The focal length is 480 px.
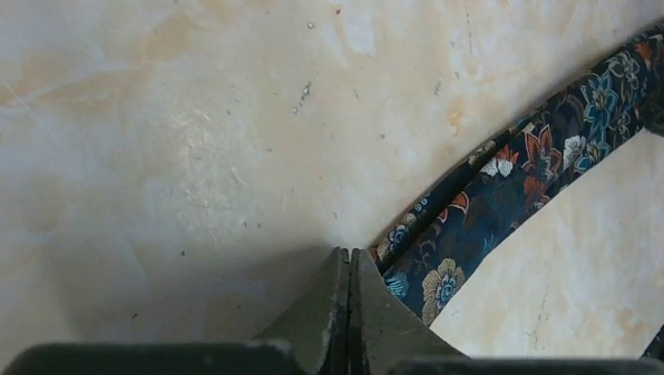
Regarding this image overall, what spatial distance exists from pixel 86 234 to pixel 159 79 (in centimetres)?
4.0

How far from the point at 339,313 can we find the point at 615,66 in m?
0.239

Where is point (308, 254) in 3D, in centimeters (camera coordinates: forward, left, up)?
(14.6, 0.7, -2.0)

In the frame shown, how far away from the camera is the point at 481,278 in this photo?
7.94 inches

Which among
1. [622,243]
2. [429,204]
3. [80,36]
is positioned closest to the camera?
[80,36]

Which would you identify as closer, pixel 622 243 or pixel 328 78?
pixel 328 78

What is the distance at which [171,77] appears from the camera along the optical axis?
0.392 feet

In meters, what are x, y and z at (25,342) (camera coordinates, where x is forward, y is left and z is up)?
(0.102, 0.065, -0.033)

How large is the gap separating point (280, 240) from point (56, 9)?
0.077 m

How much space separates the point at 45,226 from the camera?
10.4cm

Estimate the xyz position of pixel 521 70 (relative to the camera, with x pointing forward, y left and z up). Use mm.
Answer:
(216, -86, 53)

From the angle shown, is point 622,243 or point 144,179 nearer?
point 144,179

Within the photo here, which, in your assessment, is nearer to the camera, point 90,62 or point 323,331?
point 323,331

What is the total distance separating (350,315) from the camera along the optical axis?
98 millimetres

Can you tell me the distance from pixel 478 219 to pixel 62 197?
14.2 centimetres

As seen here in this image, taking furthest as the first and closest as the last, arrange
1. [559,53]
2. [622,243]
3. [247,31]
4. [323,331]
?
[622,243]
[559,53]
[247,31]
[323,331]

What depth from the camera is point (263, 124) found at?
0.135 m

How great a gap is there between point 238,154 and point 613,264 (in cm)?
25.8

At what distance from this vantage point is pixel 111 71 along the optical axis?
0.111 metres

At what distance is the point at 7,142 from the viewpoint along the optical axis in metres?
0.099

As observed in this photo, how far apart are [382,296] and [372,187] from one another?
6.1 centimetres

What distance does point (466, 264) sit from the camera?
7.26 inches

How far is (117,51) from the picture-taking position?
112mm
